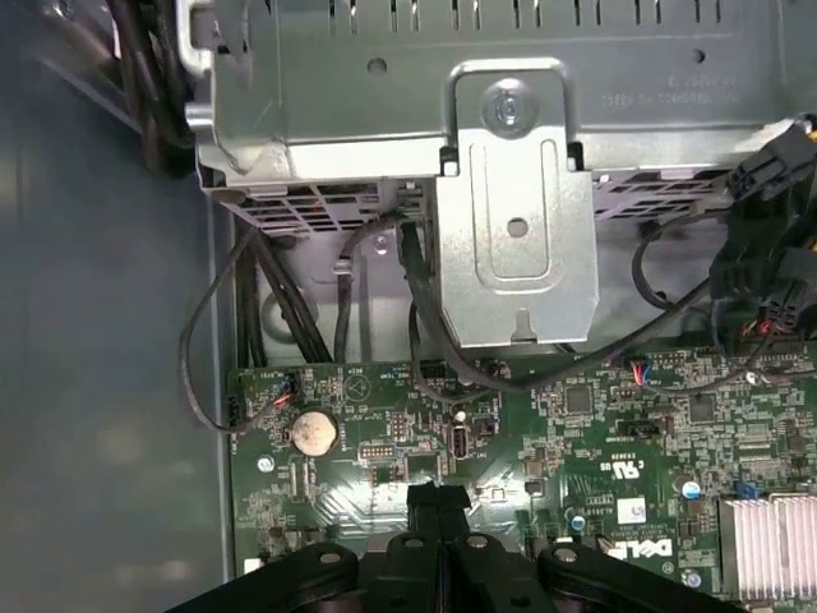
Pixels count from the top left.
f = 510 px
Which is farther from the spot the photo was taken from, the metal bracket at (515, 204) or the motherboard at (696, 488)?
The motherboard
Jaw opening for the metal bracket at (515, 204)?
4.8 centimeters
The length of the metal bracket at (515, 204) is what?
8.8 centimeters
